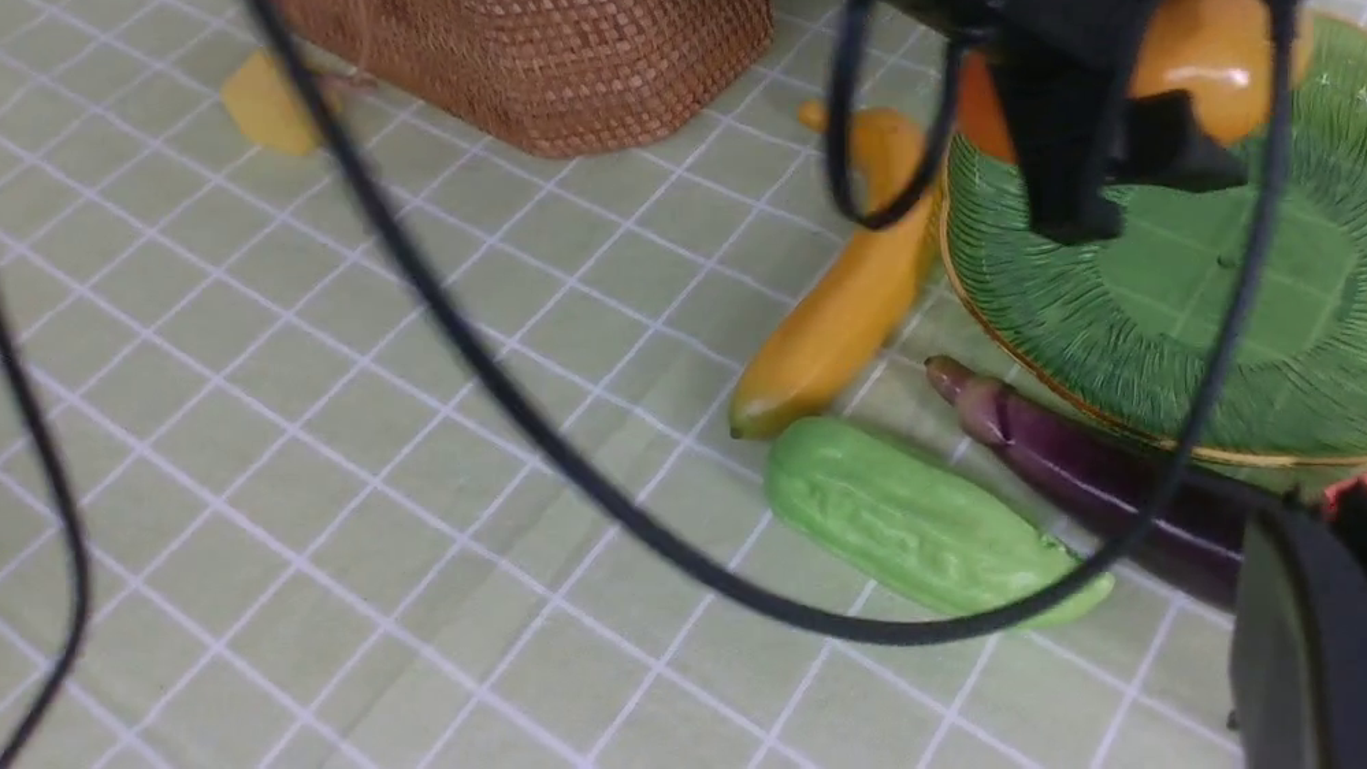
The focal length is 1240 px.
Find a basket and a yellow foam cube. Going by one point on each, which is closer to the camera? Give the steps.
Basket: pixel (575, 21), depth ≈ 52.3 cm
Yellow foam cube: pixel (259, 96), depth ≈ 60.0 cm
Comparison: 52.3 < 60.0
Closer to the camera: basket
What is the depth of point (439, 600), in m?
0.46
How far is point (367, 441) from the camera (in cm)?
50.4
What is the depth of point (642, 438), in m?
0.50
